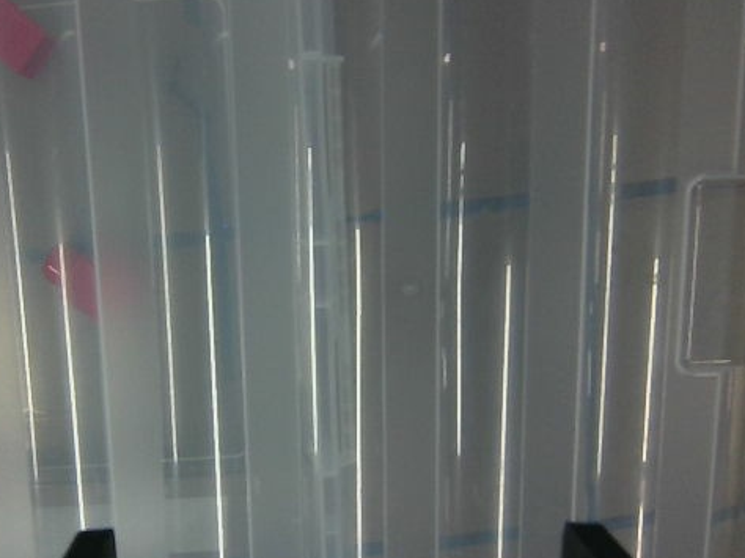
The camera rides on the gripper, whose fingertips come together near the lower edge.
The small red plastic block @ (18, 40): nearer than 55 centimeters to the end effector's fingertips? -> Yes.
